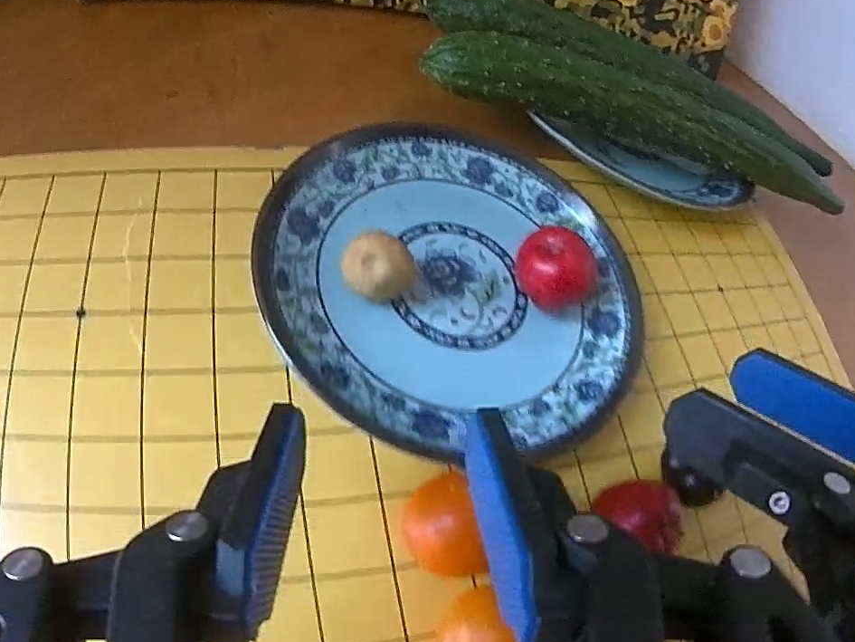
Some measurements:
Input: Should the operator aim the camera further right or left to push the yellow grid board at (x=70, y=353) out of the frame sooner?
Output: right
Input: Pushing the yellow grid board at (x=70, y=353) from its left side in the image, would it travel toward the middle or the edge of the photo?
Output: the middle
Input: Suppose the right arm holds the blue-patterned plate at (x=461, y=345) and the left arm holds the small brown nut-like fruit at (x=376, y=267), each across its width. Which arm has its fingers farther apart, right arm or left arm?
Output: right arm
